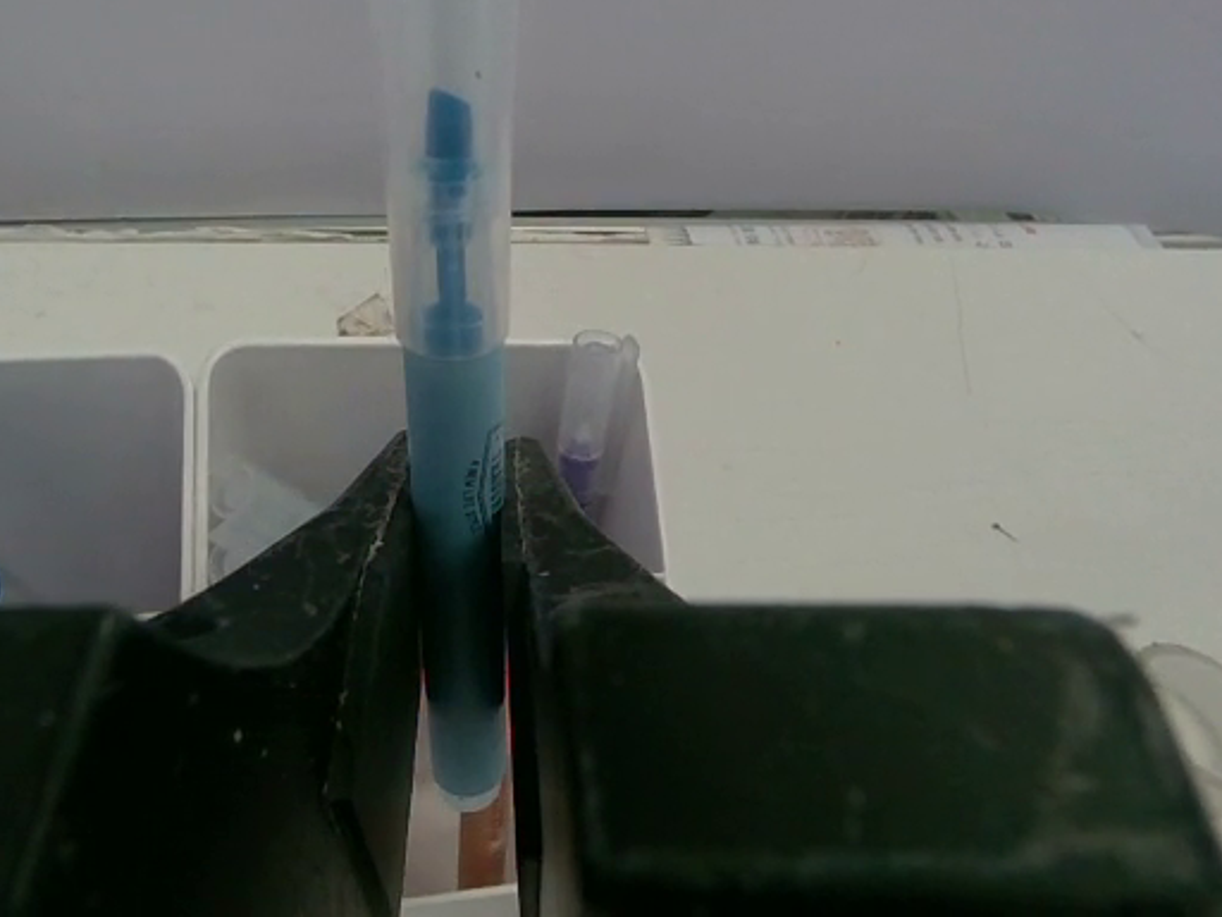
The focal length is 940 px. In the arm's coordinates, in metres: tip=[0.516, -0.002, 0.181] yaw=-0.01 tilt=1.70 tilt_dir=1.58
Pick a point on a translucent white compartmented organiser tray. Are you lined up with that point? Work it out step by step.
Translucent white compartmented organiser tray: at (68, 462)
Spot straight below the gripper: (398, 830)
Offset right in the picture ≈ -0.081 m
Offset up in the picture ≈ 0.032 m
Picture right, in the arm's axes = (cos(yaw), sin(yaw)) = (cos(-0.01), sin(-0.01)) = (1.000, -0.010)
Picture up, in the arm's axes = (-sin(yaw), cos(yaw)) = (0.010, 1.000)
Move = offset right × picture right + offset up × picture up = -0.081 × (1.000, -0.010) + 0.032 × (0.010, 1.000) = (-0.081, 0.033) m
New position = tip + move = (0.516, -0.002) + (-0.081, 0.033) = (0.435, 0.031) m
Distance to move = √((-0.081)² + 0.033²) = 0.087 m
Lined up (within 0.02 m)? 0.087 ≥ 0.02, so no
